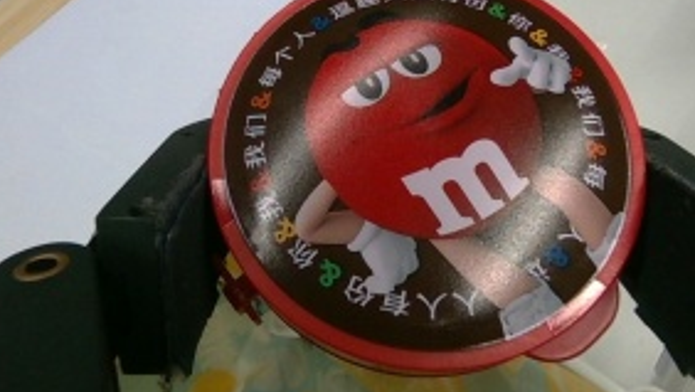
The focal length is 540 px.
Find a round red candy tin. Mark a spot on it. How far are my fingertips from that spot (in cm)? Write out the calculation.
Where the fingertips would meet: at (410, 154), depth: about 11.4 cm
Round red candy tin: at (427, 154), depth: about 6.8 cm
Forward = object depth - fingertip depth = 6.8 - 11.4 = -4.6 cm
Right of the fingertips: about -0.2 cm
Down from the fingertips: about -0.3 cm
Straight-line distance = sqrt(forward^2 + right^2 + down^2) = sqrt((-4.6)^2 + (-0.2)^2 + (-0.3)^2) = 4.6 cm
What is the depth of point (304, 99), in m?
0.07
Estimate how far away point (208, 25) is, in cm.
32.7
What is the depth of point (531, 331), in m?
0.06
